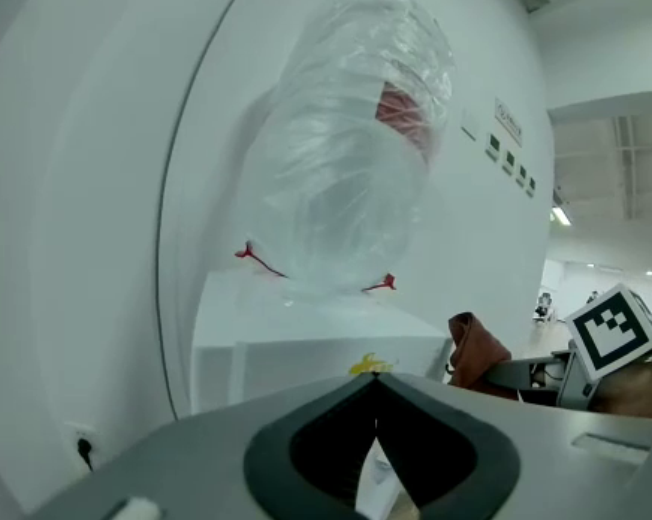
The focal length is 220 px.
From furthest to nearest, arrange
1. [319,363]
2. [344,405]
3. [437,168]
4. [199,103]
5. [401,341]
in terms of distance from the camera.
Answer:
1. [437,168]
2. [199,103]
3. [401,341]
4. [319,363]
5. [344,405]

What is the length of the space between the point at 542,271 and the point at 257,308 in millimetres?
1446

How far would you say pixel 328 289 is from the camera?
0.256m

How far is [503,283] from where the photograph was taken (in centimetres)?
74.4

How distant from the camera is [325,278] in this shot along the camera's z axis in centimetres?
24.8

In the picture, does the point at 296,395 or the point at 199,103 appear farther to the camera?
the point at 199,103

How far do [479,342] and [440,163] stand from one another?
53.1cm

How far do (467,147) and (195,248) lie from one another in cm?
78.5

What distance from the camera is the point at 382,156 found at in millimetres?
216

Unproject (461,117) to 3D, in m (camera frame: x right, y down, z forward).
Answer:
(0.412, -0.470, 0.572)

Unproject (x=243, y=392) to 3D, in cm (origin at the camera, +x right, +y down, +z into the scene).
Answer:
(-6.2, 9.2, 14.7)

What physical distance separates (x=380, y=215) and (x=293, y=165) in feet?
0.326

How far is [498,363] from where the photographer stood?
0.631ft

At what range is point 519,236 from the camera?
0.765 meters

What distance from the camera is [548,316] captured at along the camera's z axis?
4050mm

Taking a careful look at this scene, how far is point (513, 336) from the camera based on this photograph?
2.780 feet

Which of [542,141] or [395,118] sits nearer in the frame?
[395,118]

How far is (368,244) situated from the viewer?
0.731 feet

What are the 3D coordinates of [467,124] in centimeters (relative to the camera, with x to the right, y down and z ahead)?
(44.3, -45.7, 58.5)

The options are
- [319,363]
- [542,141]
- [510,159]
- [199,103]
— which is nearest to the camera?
[319,363]

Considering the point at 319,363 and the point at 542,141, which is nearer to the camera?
the point at 319,363

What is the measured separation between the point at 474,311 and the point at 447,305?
0.171 m

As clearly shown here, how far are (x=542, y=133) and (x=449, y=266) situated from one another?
1109 millimetres
